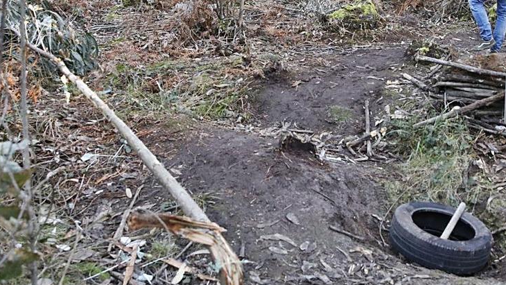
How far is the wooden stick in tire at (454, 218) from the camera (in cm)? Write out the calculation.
Endpoints: (465, 202), (442, 239)
True size ~ 30.0 cm
Size in the image = sqrt((465 - 442)**2 + (239 - 202)**2) = 44 px
Focal length ~ 530 px
Depth = focal length * true size / size in the image = 530 * 30.0 / 44 = 361.4 cm
